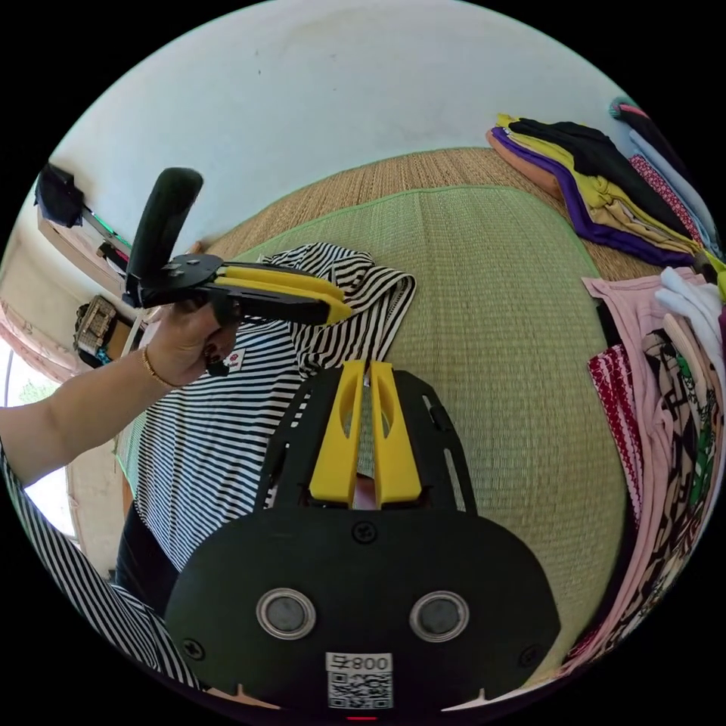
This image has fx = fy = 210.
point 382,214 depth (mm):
287
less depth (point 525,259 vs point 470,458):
point 470,458
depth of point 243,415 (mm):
234
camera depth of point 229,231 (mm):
630
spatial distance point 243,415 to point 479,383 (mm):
257
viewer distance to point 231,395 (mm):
257
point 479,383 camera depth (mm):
154
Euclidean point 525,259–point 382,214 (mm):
225
